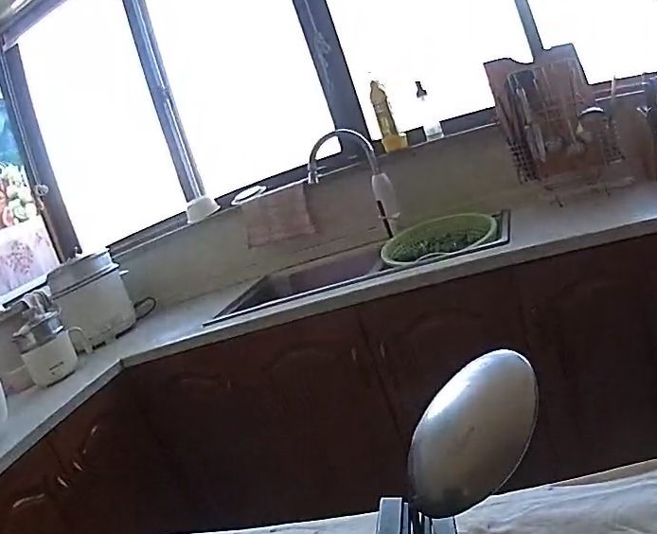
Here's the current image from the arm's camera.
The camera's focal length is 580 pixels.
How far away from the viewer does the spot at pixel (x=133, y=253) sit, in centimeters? The camera is 220.1 centimeters from the spot at pixel (x=133, y=253).
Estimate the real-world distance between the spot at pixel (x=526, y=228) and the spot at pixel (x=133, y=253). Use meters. I'd say 1.496 meters.
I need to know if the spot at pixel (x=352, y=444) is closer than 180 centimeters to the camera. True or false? True.
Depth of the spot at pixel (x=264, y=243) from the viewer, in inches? Depth: 77.5 inches.
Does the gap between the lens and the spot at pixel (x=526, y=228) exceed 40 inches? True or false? True.
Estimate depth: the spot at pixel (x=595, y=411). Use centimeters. Roughly 123.4 centimeters from the viewpoint.
